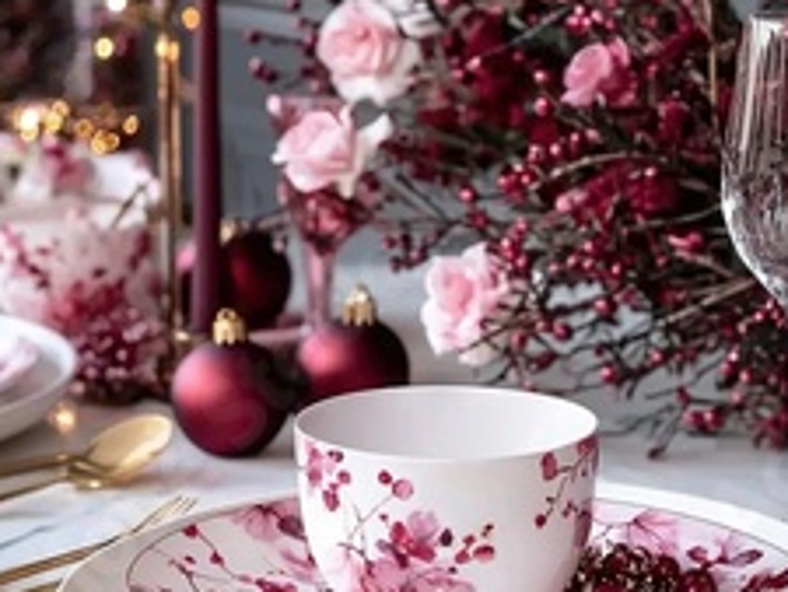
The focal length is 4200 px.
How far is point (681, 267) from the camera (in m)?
1.93
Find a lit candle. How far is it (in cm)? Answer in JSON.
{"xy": [204, 61], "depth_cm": 191.3}
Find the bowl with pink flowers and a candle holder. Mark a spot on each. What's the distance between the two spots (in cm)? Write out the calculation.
Bowl with pink flowers: pixel (446, 506), depth ≈ 148.3 cm
Candle holder: pixel (166, 145), depth ≈ 208.0 cm
Gap across the image ≈ 19.1 cm
Depth gap = 208.0 - 148.3 = 59.7 cm
Total distance = √(gap across the image² + depth gap²) = √(19.1² + 59.7²) = 62.7 cm
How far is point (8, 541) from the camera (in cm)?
171.4
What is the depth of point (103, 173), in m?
2.34
